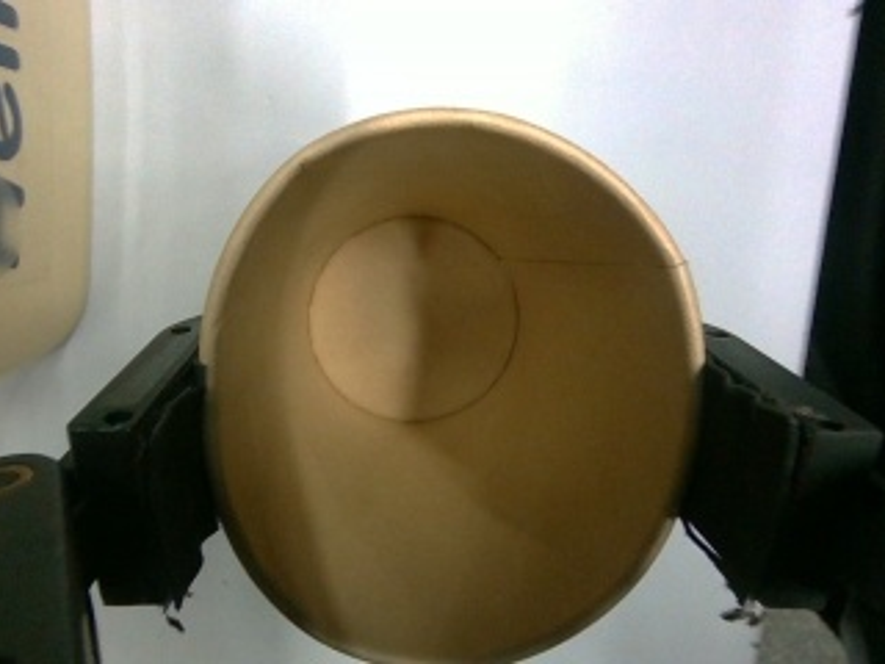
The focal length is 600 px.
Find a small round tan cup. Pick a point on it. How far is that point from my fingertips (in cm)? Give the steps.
Where the fingertips would meet: at (438, 343), depth ≈ 11.2 cm
Small round tan cup: at (452, 338), depth ≈ 14.6 cm
Forward = object depth - fingertip depth = 14.6 - 11.2 = 3.4 cm
Right of the fingertips ≈ 0.6 cm
Down from the fingertips ≈ 0.0 cm
Distance = √(forward² + right² + down²) = √(3.4² + 0.6² + 0.0²) = 3.5 cm
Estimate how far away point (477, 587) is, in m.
0.089
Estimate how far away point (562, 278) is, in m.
0.102
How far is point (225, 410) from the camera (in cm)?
7.7
